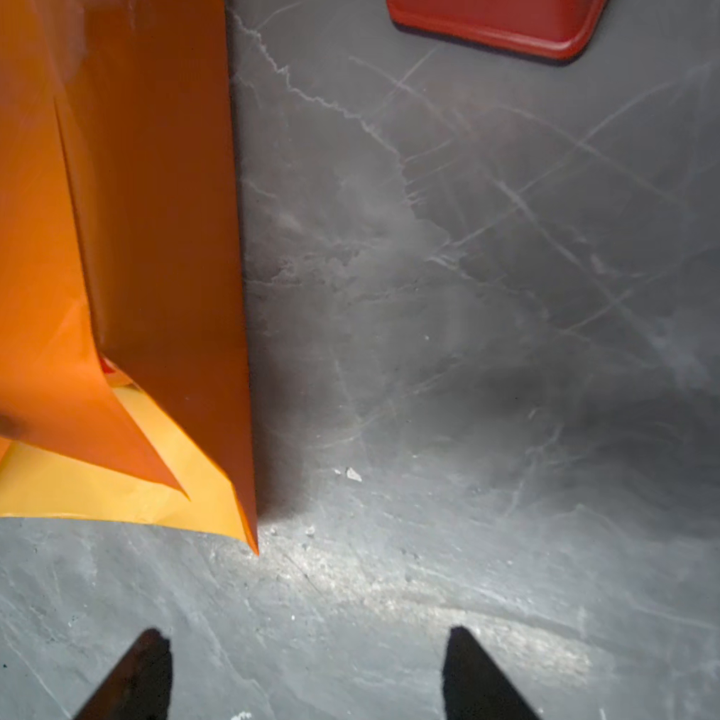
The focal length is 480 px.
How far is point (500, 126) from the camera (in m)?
0.15
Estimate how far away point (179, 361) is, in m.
0.14
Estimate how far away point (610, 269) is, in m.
0.14
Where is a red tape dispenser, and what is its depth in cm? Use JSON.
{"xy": [501, 5], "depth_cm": 13.3}
